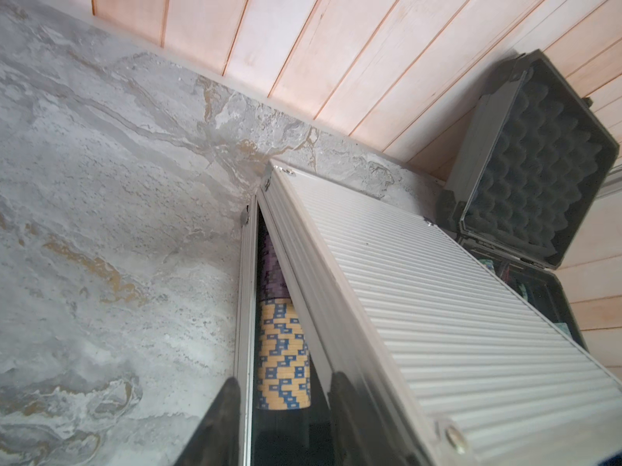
What is the Euclidean distance between the surface at [112, 242] and the surface at [426, 18]?
37.6 cm
Out of the surface at [442, 117] and the surface at [151, 209], which is closer in?
the surface at [151, 209]
The surface at [112, 242]: more than 10 cm from the lens or not?
yep
When you look at this picture and think about how far things are from the camera, which would you say is nearer, the surface at [426, 18] or the surface at [104, 108]?
the surface at [104, 108]
Is the surface at [146, 104] in excess of 16 cm from the lens?
yep
Range to the surface at [172, 224]?
20.3 cm
How far is it from the surface at [442, 117] over to the surface at [151, 209]?
43.0 cm
